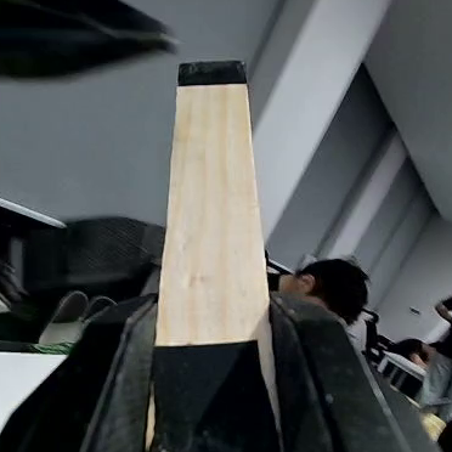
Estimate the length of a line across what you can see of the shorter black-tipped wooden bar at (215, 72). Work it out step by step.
True span ≈ 2.6 cm
Edge pixels: (178, 74), (244, 72)
Span in the image = √((244 - 178)² + (74 - 72)²) = 66 px
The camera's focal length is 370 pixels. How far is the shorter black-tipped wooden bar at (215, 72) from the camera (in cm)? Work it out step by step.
Depth = focal length · true span / span in the image = 370 · 2.6 / 66 = 14.6 cm
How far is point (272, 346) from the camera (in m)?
0.090
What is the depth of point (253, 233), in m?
0.110
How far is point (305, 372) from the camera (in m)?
0.064
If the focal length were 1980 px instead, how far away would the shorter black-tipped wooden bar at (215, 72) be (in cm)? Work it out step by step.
Depth = focal length · true span / span in the image = 1980 · 2.6 / 66 = 78.0 cm
